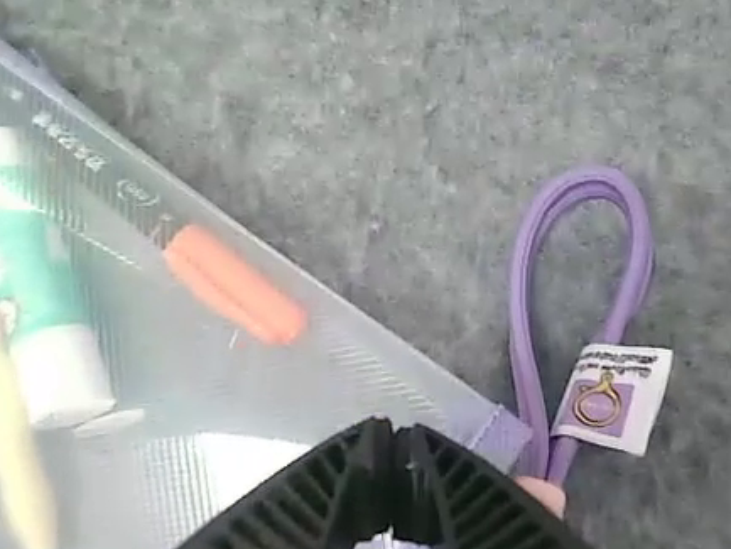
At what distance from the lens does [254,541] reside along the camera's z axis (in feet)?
0.328

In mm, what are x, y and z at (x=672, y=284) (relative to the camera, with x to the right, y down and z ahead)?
(89, 3, 214)

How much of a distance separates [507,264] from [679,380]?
59 mm

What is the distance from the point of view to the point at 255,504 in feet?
0.354

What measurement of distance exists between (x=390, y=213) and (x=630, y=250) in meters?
0.071

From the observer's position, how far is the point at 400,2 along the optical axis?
9.95 inches

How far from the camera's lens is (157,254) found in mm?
219

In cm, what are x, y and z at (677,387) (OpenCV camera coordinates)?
(8.7, 3.1, 20.4)

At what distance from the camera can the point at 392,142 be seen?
236mm

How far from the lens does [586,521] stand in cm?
19.3

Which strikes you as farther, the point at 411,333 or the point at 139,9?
the point at 139,9

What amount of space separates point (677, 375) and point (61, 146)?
0.605 ft

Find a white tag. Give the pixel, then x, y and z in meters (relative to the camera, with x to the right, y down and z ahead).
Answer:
[613,399], at (0.061, 0.031, 0.181)

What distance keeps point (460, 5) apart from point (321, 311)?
112 millimetres

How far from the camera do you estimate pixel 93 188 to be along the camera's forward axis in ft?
0.739

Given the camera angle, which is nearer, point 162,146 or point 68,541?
point 68,541

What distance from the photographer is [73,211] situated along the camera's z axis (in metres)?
0.222
